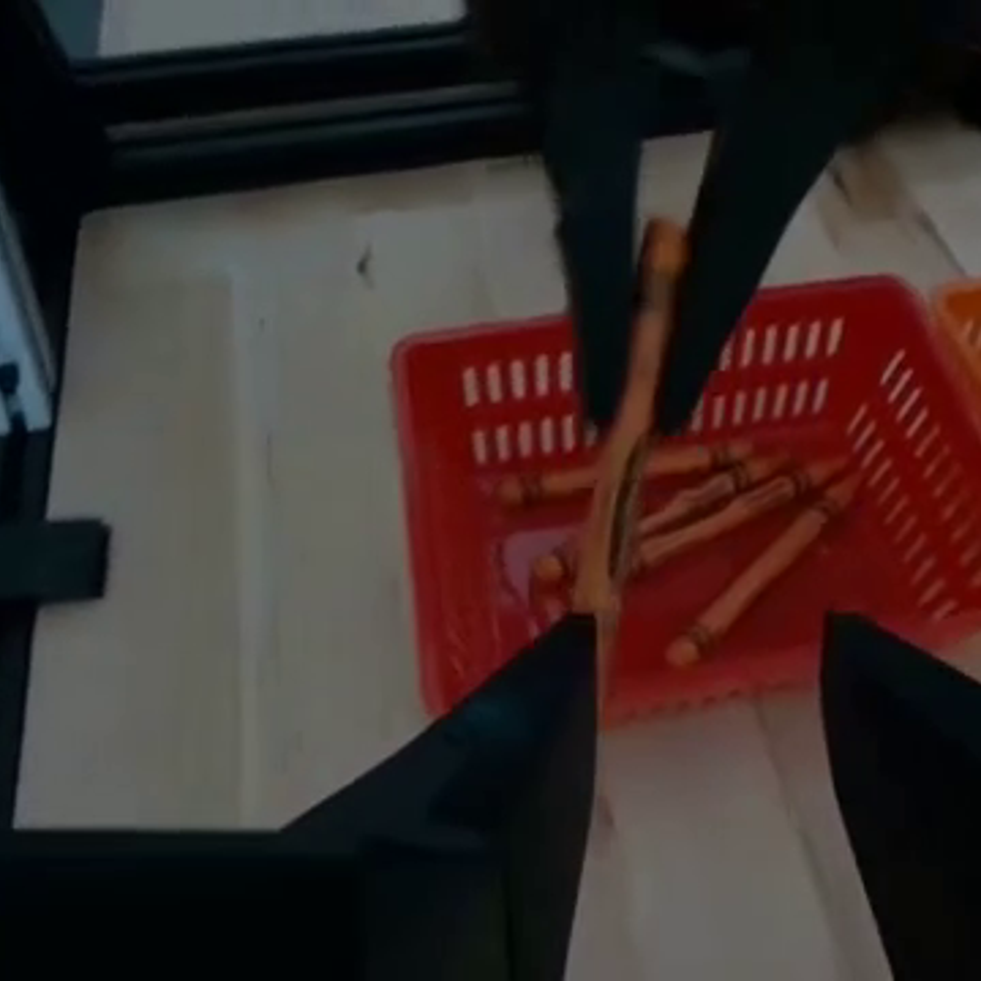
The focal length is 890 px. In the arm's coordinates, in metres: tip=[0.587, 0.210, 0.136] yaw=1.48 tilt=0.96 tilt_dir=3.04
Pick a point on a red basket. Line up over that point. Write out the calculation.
Red basket: at (878, 410)
Spot straight below the gripper: (658, 874)
Offset right in the picture ≈ 0.071 m
Offset up in the picture ≈ 0.130 m
Picture right, in the arm's axes = (cos(yaw), sin(yaw)) = (cos(1.48), sin(1.48)) = (0.091, 0.996)
Picture up, in the arm's axes = (-sin(yaw), cos(yaw)) = (-0.996, 0.091)
Move = offset right × picture right + offset up × picture up = 0.071 × (0.091, 0.996) + 0.130 × (-0.996, 0.091) = (-0.123, 0.083) m
Goal = tip + move = (0.587, 0.210) + (-0.123, 0.083) = (0.464, 0.293) m
Distance to move = √((-0.123)² + 0.083²) = 0.148 m
Lined up already (within 0.02 m)? 0.148 ≥ 0.02, so no
